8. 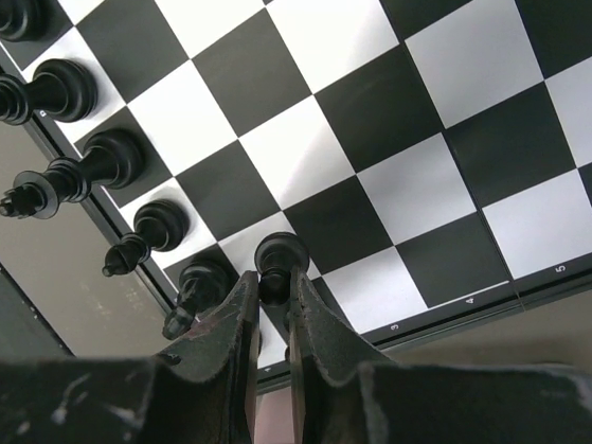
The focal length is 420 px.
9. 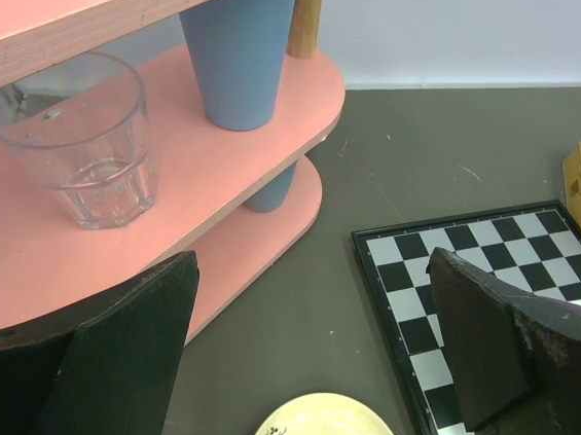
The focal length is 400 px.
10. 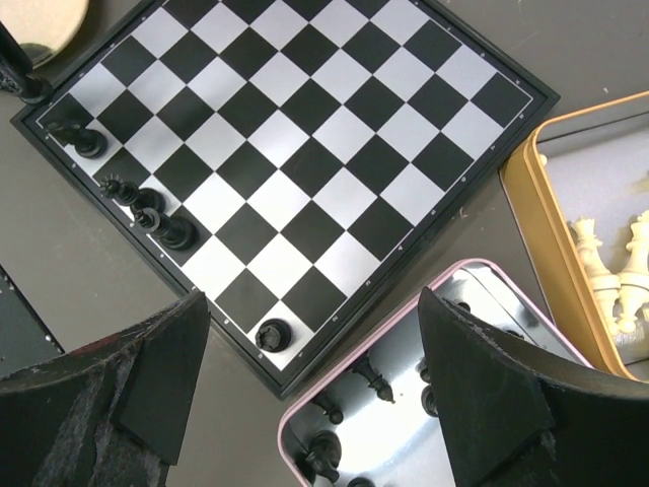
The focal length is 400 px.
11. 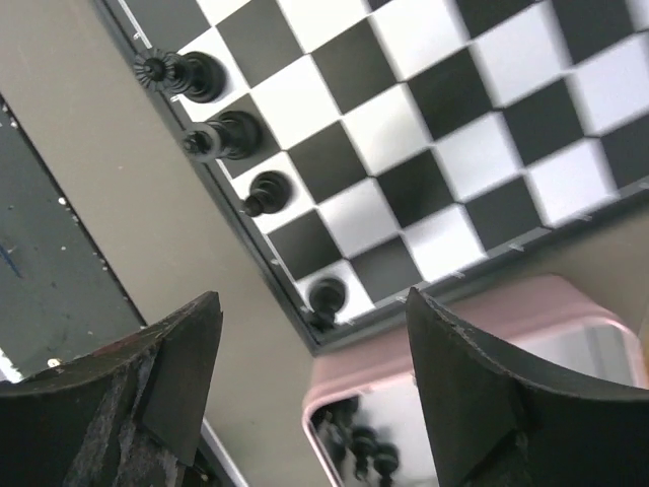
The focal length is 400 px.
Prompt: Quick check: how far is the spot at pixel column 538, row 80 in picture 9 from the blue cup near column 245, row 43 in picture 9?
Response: approx. 0.74 meters

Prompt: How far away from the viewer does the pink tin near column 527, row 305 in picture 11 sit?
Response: approx. 0.22 meters

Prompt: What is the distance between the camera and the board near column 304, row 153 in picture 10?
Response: approx. 0.31 meters

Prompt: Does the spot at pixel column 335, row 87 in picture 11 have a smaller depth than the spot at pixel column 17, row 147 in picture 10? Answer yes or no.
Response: yes

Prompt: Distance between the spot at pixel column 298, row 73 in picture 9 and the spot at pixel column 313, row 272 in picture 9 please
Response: approx. 0.23 meters

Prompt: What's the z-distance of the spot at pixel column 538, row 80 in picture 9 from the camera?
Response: approx. 0.77 meters

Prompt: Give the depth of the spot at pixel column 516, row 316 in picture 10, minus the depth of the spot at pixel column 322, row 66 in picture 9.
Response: -0.10 meters

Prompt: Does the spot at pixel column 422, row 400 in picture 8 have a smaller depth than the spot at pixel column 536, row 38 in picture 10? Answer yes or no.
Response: yes

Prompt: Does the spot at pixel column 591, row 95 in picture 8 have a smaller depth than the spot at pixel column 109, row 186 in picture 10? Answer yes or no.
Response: yes

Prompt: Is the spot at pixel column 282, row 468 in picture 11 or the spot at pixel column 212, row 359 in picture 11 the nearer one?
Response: the spot at pixel column 212, row 359 in picture 11

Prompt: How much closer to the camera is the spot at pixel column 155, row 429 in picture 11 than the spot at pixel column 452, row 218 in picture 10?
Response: 0.23 meters

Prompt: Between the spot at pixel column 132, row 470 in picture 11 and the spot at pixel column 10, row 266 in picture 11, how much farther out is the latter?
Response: approx. 0.20 meters

